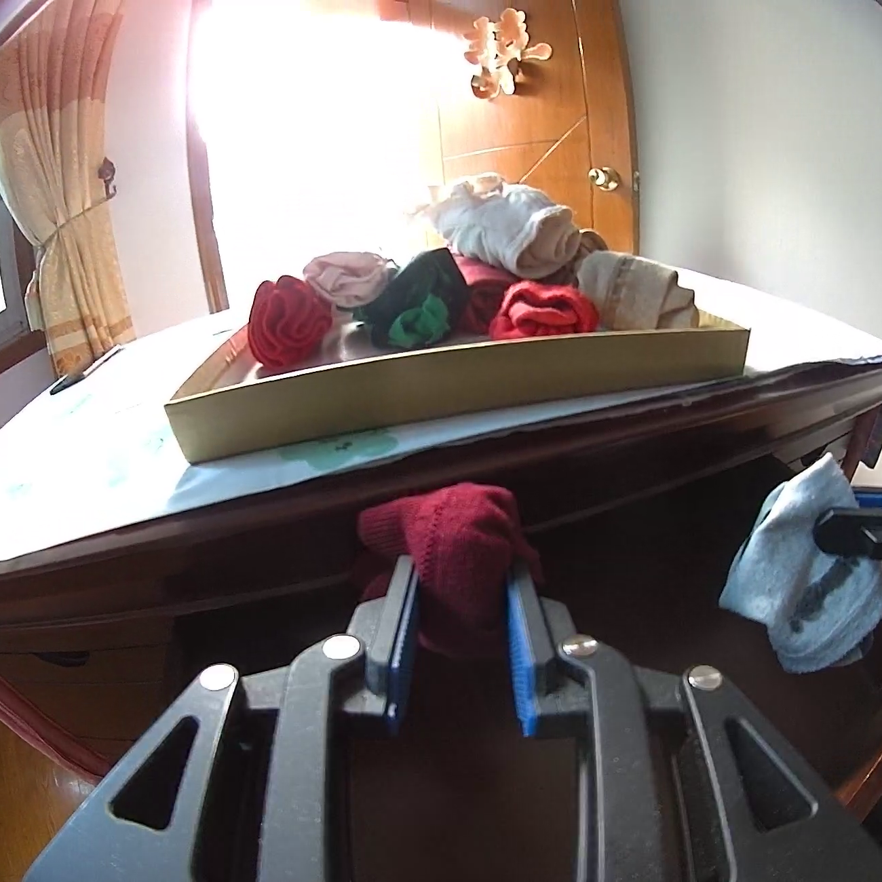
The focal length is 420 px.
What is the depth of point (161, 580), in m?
0.129
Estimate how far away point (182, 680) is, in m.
0.135
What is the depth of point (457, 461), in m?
0.151
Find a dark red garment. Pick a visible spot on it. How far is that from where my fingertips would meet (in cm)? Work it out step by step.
Where the fingertips would meet: at (459, 572), depth ≈ 13.1 cm
Dark red garment: at (460, 534), depth ≈ 10.2 cm
Ahead = object depth - fingertip depth = 10.2 - 13.1 = -2.9 cm
Right of the fingertips ≈ 0.0 cm
Down from the fingertips ≈ -1.7 cm
Distance = sqrt(ahead^2 + right^2 + down^2) = sqrt((-2.9)^2 + 0.0^2 + (-1.7)^2) = 3.4 cm
